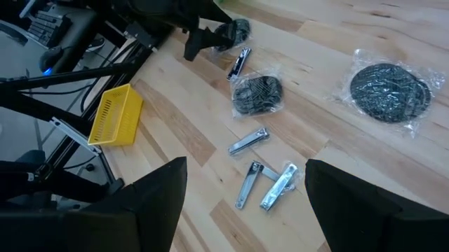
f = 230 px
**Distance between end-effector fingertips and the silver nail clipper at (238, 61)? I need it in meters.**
0.390

